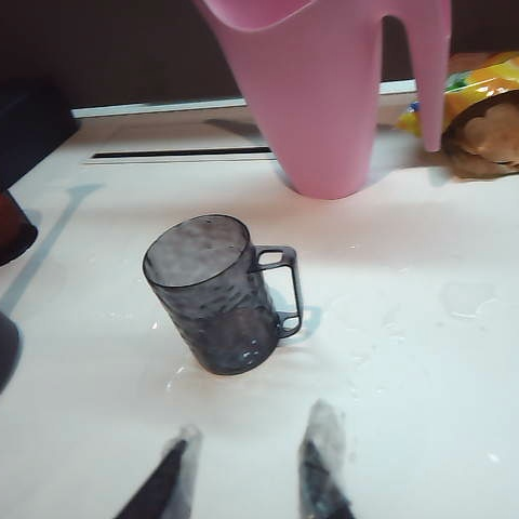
How far off is the handle at pixel (289, 256) from whoever took this picture? The camera is 13.2 inches from the handle at pixel (289, 256).
